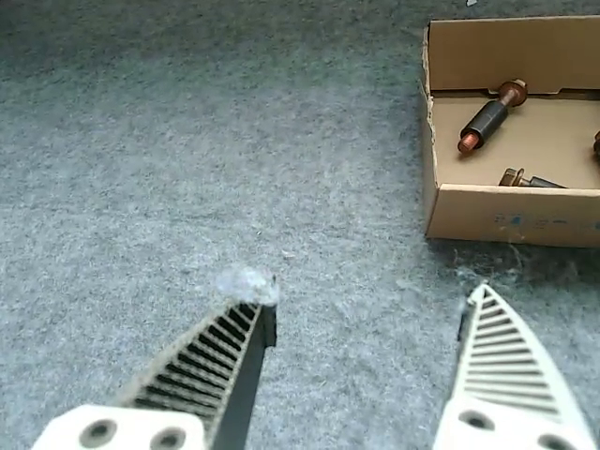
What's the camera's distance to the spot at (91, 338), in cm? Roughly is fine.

roughly 25 cm

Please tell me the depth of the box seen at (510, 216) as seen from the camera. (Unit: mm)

roughly 232 mm

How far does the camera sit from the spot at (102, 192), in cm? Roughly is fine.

roughly 32 cm

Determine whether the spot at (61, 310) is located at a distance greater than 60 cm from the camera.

no

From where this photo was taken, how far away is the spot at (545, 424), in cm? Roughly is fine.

roughly 7 cm

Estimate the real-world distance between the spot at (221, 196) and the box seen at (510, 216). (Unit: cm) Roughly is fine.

roughly 19 cm

